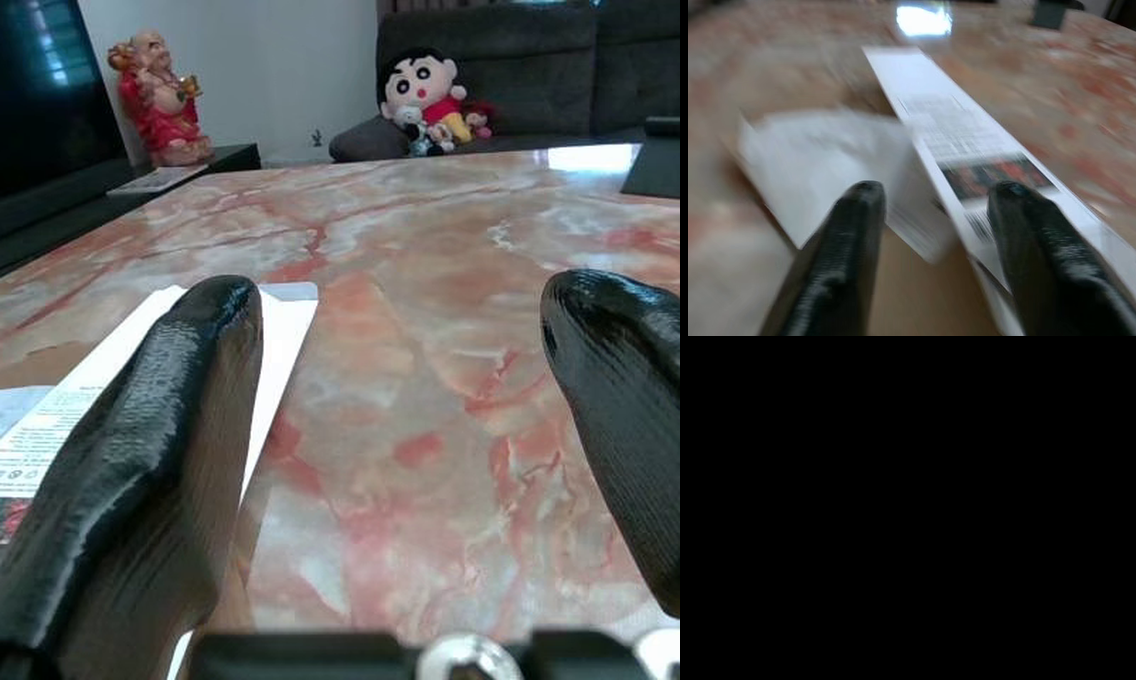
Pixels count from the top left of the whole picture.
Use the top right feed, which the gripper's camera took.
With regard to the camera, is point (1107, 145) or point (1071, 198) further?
point (1107, 145)

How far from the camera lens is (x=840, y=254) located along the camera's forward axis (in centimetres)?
6.3

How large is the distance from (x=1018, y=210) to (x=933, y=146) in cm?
8.8

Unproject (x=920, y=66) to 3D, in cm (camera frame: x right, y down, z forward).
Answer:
(0.8, -9.4, 27.2)

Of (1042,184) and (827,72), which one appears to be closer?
(1042,184)

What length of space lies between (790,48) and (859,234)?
42.4 cm

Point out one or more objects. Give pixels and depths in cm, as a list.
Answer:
- carton (970,133): 17.7 cm
- paper (818,162): 17.3 cm

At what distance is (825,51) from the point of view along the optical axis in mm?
408

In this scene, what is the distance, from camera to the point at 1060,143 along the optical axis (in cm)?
25.1

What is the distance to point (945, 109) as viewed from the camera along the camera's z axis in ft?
0.661

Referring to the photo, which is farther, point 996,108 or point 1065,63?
point 1065,63

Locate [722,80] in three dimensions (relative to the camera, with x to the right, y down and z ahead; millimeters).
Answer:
(-212, -98, 328)

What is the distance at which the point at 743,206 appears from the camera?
168mm

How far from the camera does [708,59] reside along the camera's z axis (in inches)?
14.82

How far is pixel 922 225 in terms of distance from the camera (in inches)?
6.09

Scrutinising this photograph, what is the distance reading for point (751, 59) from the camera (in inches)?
14.95

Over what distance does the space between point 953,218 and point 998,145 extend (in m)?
0.065

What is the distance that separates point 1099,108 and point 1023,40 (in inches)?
9.45
